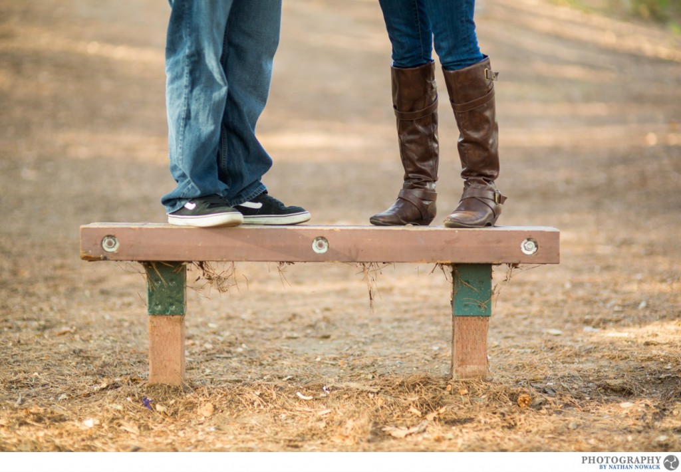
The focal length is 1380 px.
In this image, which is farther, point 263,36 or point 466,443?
point 263,36

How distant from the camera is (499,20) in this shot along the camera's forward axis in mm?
37156

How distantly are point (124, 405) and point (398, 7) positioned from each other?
184 cm

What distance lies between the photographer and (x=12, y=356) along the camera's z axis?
21.2 feet

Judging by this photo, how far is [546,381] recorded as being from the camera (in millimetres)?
5664

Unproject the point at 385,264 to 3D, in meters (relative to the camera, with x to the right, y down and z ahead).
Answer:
(0.17, 0.11, 5.36)

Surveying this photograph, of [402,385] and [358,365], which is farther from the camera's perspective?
[358,365]

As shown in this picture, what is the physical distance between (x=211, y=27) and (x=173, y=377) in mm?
1371

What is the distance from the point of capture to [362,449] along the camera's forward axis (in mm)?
4391

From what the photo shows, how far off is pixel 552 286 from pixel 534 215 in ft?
15.7

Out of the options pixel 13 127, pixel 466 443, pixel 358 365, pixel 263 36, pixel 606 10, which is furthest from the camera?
pixel 606 10

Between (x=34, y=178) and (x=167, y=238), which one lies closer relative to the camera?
(x=167, y=238)

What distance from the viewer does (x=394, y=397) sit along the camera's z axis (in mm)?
5117

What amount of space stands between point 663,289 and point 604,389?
148 inches

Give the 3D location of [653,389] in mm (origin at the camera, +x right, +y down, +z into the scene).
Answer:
(1218, 599, 5371)

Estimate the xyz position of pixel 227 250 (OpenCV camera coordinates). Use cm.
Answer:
(-41, 5, 499)

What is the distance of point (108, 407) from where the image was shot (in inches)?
197

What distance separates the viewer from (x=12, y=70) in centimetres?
2475

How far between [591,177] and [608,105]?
8.71 meters

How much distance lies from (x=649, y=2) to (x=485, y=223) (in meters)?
39.0

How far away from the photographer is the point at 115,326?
773 centimetres

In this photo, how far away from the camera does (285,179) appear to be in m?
18.0

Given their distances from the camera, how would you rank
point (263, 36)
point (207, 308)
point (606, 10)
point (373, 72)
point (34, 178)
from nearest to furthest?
point (263, 36), point (207, 308), point (34, 178), point (373, 72), point (606, 10)
